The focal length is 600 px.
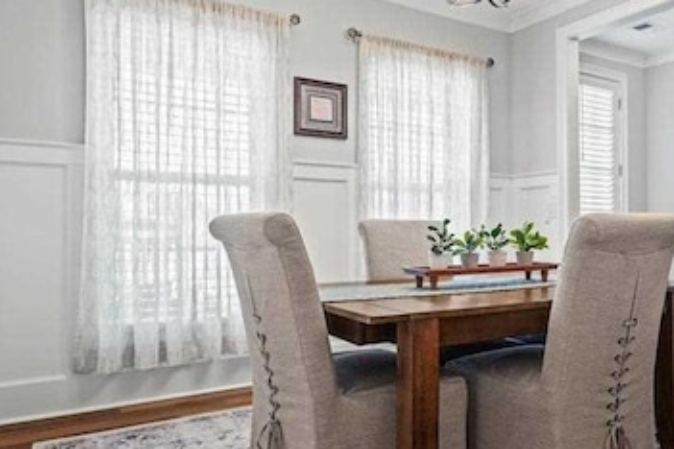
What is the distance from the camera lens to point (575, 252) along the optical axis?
5.11 ft

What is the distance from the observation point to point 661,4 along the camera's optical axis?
3.38 metres

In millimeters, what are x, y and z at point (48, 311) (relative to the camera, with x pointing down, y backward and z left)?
(427, -3241, 1392)

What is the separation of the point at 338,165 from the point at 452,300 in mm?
2133

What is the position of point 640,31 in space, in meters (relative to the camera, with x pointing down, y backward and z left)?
(-1.62, -4.65, -2.53)

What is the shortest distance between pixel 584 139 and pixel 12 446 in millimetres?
4636

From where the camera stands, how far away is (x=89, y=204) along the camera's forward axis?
10.6 ft

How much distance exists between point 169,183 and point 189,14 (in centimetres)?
95

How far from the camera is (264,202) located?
143 inches

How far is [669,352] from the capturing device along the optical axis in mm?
2135

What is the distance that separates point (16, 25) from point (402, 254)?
2184 mm

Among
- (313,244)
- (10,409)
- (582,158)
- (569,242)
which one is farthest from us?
(582,158)

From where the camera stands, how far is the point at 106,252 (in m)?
3.27

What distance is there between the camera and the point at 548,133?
14.0ft

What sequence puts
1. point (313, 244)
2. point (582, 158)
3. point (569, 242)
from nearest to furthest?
point (569, 242) → point (313, 244) → point (582, 158)

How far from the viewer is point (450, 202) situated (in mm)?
4248

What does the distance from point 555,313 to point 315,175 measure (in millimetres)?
2397

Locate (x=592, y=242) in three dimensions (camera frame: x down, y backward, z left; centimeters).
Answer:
(5, -153, -69)

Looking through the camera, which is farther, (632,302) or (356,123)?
(356,123)

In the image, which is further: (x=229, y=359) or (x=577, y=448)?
(x=229, y=359)

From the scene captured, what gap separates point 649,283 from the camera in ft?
5.44

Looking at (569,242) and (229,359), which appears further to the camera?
(229,359)

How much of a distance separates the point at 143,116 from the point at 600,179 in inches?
155
